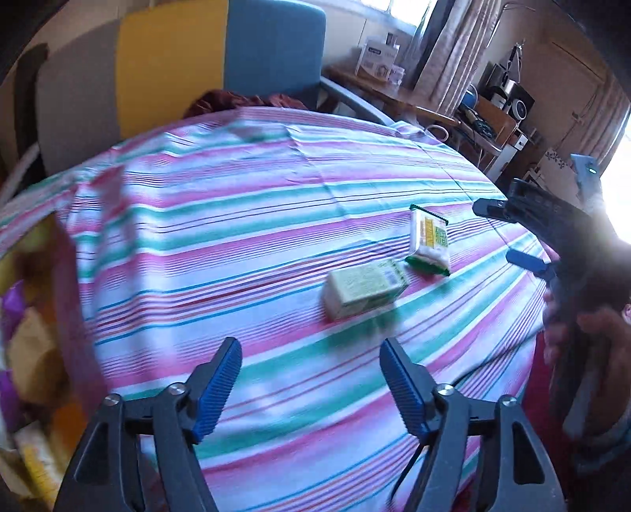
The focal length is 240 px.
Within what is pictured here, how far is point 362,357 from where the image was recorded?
0.596 ft

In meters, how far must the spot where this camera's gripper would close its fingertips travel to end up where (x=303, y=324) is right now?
0.057

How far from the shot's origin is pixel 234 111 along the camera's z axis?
1.121 feet

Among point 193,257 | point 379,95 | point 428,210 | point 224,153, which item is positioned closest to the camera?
point 193,257

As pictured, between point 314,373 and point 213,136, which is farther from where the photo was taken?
point 213,136

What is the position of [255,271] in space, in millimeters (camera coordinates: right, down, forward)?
(-47, -2, 205)

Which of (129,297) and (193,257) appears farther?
(193,257)

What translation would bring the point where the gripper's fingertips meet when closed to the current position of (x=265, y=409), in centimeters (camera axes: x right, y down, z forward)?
(-3.0, 5.6, 1.4)

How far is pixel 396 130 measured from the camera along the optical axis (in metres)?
0.512

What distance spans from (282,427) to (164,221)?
0.216m

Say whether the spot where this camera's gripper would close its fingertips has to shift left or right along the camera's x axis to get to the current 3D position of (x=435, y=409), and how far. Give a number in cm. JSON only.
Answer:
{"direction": "right", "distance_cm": 4.3}

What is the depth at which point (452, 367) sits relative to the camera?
0.189 meters

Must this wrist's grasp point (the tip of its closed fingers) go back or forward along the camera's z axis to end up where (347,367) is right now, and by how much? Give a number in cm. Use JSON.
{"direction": "forward", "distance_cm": 4.4}

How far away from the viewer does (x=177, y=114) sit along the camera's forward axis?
1.910 ft

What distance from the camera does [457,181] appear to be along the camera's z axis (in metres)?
0.427

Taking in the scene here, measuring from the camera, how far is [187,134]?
29.8cm

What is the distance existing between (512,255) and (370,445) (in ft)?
0.825

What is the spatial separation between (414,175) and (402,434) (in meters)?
0.397

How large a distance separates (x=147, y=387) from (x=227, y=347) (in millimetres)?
93

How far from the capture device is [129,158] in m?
0.234

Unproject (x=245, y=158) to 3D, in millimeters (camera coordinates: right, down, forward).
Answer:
(-87, -156, 292)

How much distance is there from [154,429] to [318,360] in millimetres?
135

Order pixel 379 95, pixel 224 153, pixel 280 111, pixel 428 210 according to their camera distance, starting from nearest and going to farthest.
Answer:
pixel 224 153, pixel 428 210, pixel 280 111, pixel 379 95

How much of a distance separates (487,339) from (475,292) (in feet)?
0.209

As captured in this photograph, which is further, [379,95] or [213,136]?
[379,95]

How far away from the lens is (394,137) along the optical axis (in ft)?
1.618

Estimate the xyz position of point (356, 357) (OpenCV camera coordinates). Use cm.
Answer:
(3.6, 6.5, 18.1)
